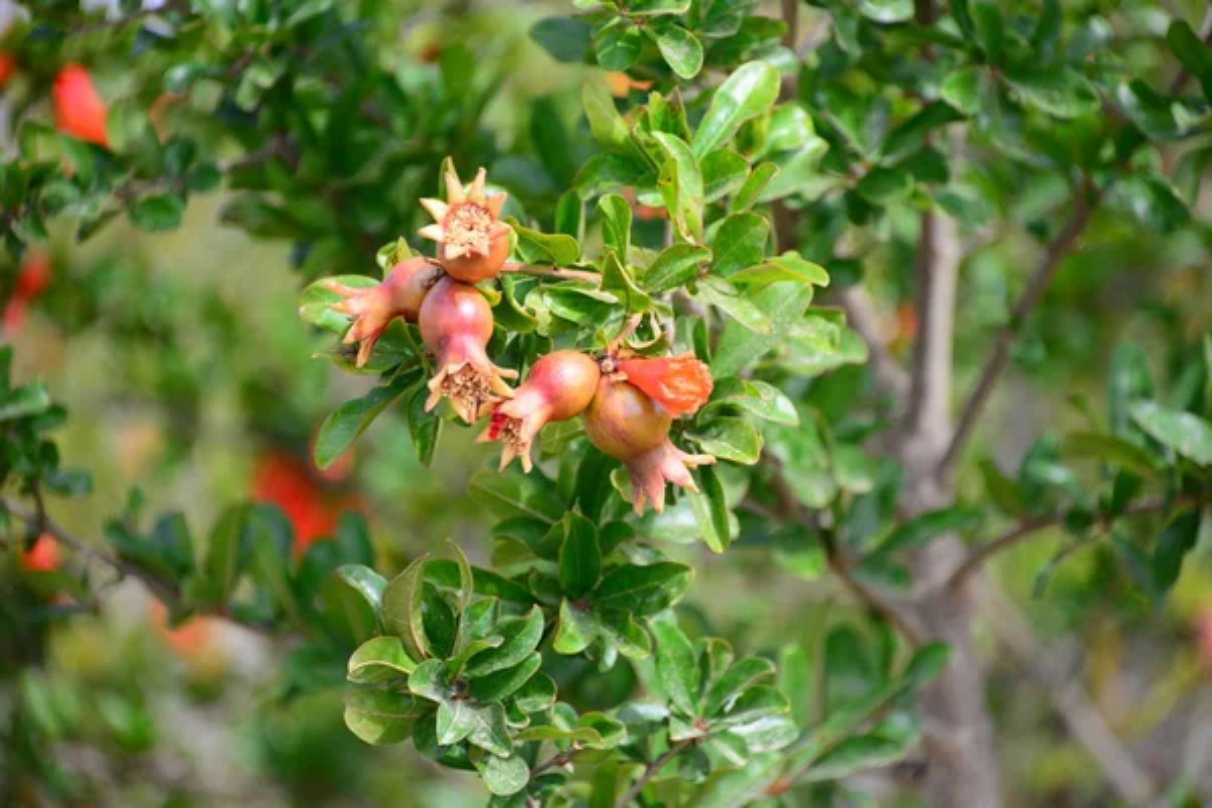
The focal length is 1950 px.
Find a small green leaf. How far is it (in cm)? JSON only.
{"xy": [1055, 91], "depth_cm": 94.3}
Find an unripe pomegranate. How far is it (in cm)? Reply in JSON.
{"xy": [461, 350], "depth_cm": 70.5}
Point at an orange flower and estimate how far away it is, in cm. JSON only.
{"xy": [671, 380], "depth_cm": 73.0}
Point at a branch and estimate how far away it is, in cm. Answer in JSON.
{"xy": [1017, 326], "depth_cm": 111.9}
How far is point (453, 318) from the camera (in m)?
0.707
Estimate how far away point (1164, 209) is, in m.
0.976
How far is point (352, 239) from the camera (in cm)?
104.6
